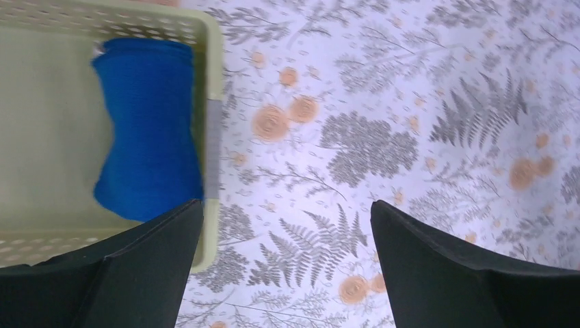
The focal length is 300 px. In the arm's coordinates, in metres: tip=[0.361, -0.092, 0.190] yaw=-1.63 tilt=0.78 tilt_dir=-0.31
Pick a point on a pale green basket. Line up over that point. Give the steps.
Pale green basket: at (212, 82)
Going straight down, the gripper lands at: (249, 164)
Gap right in the picture ≈ -0.036 m
Gap up in the picture ≈ 0.075 m
Picture right, in the arm's axes = (cos(yaw), sin(yaw)) = (cos(-1.63), sin(-1.63)) = (-0.059, -0.998)
Picture up, in the arm's axes = (-sin(yaw), cos(yaw)) = (0.998, -0.059)
Move = gap right * picture right + gap up * picture up = -0.036 * (-0.059, -0.998) + 0.075 * (0.998, -0.059) = (0.077, 0.032) m
Goal = tip + move = (0.361, -0.092) + (0.077, 0.032) = (0.438, -0.060) m
Length of the move = sqrt(0.077^2 + 0.032^2) = 0.083 m
Already lined up (within 0.02 m)? 0.083 >= 0.02, so no
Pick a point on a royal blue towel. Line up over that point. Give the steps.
Royal blue towel: at (147, 130)
Going straight down, the gripper lands at: (249, 164)
Gap right in the picture ≈ -0.088 m
Gap up in the picture ≈ 0.038 m
Picture right, in the arm's axes = (cos(yaw), sin(yaw)) = (cos(-1.63), sin(-1.63)) = (-0.059, -0.998)
Picture up, in the arm's axes = (-sin(yaw), cos(yaw)) = (0.998, -0.059)
Move = gap right * picture right + gap up * picture up = -0.088 * (-0.059, -0.998) + 0.038 * (0.998, -0.059) = (0.043, 0.086) m
Goal = tip + move = (0.361, -0.092) + (0.043, 0.086) = (0.404, -0.006) m
Length of the move = sqrt(0.043^2 + 0.086^2) = 0.096 m
Already lined up (within 0.02 m)? 0.096 >= 0.02, so no
